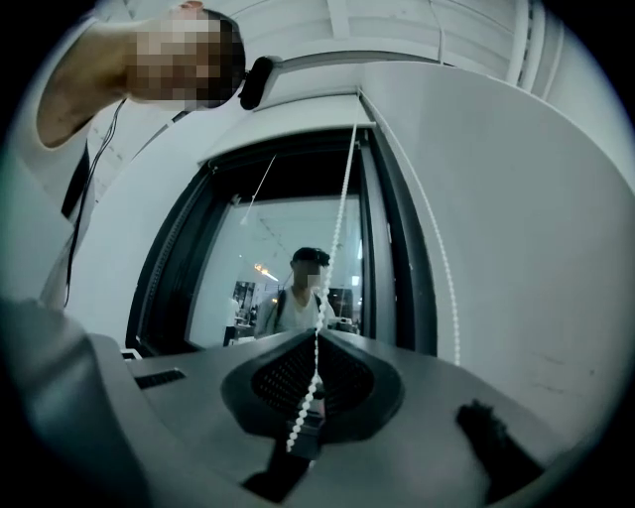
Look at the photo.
Could you tell me how far apart the spot at (411,258) and the spot at (201,171) really are? Around 82.2 cm.
How far is the spot at (183,292) from where the picture was taken? Around 44.6 cm.
what depth is the spot at (188,200) at Around 46.6 cm.
